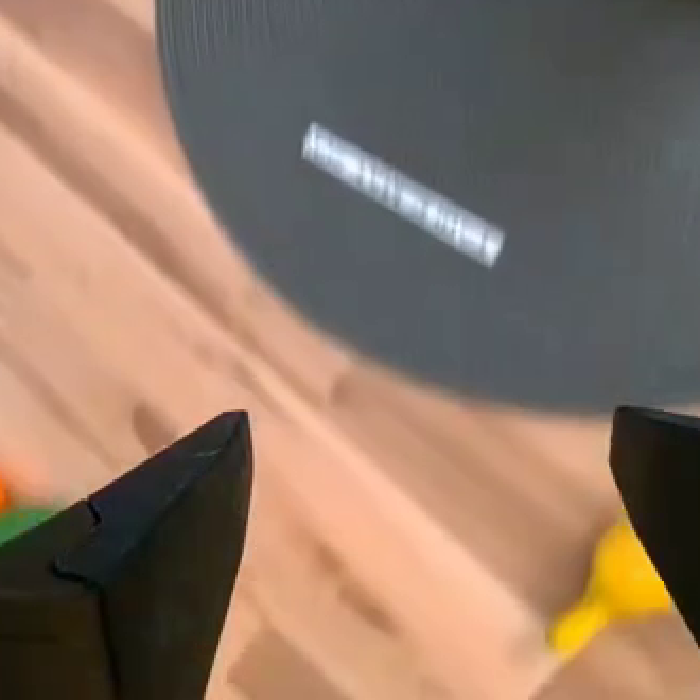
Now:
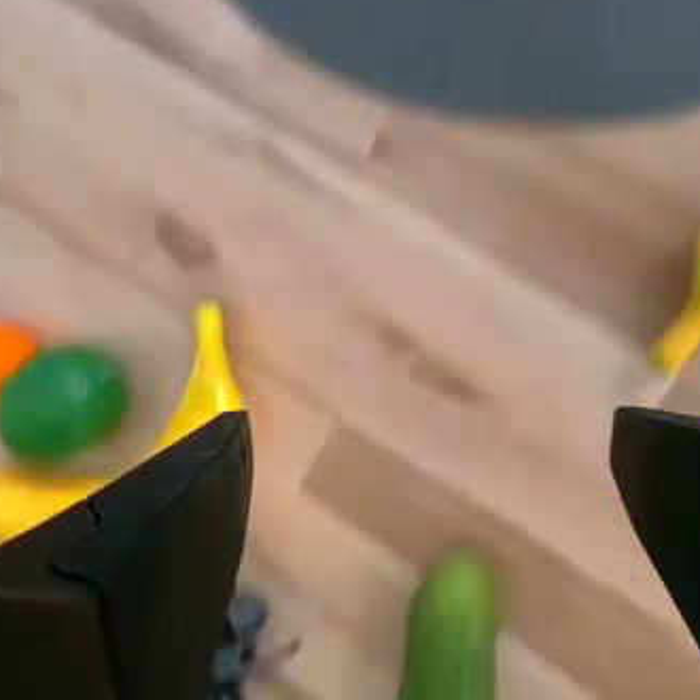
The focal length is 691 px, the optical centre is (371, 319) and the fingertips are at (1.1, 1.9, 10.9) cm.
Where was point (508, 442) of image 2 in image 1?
[416, 678]
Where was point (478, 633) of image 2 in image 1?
out of view
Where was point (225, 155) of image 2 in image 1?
[204, 366]
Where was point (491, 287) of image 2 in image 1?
[419, 535]
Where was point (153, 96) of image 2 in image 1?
[149, 299]
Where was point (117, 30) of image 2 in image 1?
[127, 236]
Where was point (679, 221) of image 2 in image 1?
[586, 511]
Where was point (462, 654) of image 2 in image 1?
out of view
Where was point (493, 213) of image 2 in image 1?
[430, 472]
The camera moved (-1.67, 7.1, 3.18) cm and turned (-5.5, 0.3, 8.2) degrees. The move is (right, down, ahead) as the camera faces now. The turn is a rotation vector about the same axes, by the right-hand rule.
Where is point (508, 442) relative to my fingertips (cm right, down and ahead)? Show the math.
Same point in image 1: (416, 678)
Lens distortion: small
Without the rotation = (416, 678) rotated by (5.5, -0.3, -8.2) degrees = (454, 588)
Shift in y = 588 - 442 = 146 px
Pixels from centre = 588 - 319 = 269 px
Depth = (focal length * move down - pixels from centre * move ahead) / shift = (691 * 7.1 - 269 * 3.18) / 146 = (4906.1 - 855.42) / 146 = 4050.68 / 146 = 27.7 cm
Right of the camera = (x - centre x) * depth / focal length = (508 - 371) * 27.7 / 691 = 5.5 cm
Down from the camera = (y - centre y) * depth / focal length = (442 - 319) * 27.7 / 691 = 4.9 cm
From the fingertips = (right, down, depth) - fingertips = (5.5, 4.9, 27.7) - (1.1, 1.9, 10.9) = (4.4, 3.0, 16.8) cm
Between the fingers? no
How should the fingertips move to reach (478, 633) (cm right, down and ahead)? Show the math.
Same point in image 1: out of view, so can't triangulate
Depth by eye: about 25.9 cm
Right of the camera = (x - centre x) * depth / focal length = (478 - 371) * 25.9 / 691 = 4.0 cm
Down from the camera = (y - centre y) * depth / focal length = (633 - 319) * 25.9 / 691 = 11.8 cm
From the fingertips = (right, down, depth) - fingertips = (4.0, 11.8, 25.9) - (1.1, 1.9, 10.9) = (2.9, 9.9, 15.0) cm
Between the fingers? no
